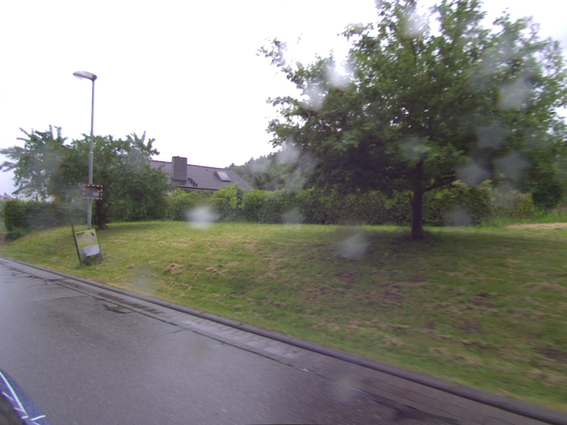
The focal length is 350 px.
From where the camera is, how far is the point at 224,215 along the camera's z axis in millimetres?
22233

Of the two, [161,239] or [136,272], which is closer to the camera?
[136,272]

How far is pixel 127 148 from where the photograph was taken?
61.4 feet

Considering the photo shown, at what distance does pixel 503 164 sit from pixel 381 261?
3010 millimetres

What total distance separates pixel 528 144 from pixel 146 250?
10935mm

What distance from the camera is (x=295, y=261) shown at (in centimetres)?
788

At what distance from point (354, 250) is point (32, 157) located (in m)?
17.3

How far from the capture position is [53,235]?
21.9m

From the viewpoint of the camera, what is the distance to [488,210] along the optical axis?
12.0 m

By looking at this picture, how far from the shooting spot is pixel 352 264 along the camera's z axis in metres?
7.11

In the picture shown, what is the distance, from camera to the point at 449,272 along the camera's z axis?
19.2 ft

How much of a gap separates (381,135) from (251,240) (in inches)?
211

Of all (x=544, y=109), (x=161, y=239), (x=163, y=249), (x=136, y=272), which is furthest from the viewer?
(x=161, y=239)

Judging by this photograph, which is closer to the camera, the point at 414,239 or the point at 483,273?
the point at 483,273

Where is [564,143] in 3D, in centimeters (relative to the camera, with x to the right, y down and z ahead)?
(528, -127, 654)

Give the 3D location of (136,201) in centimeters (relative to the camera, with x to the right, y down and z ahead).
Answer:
(-869, -62, 2107)

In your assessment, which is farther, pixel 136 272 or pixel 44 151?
pixel 44 151

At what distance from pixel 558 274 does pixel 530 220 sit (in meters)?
10.8

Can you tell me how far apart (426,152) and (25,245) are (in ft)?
75.0

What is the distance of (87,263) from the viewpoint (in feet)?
39.0

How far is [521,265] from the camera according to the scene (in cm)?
556

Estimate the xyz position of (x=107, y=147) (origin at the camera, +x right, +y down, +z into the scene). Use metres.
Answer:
(-9.22, -3.30, 18.67)

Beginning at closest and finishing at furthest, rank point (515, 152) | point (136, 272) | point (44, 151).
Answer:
point (515, 152) → point (136, 272) → point (44, 151)
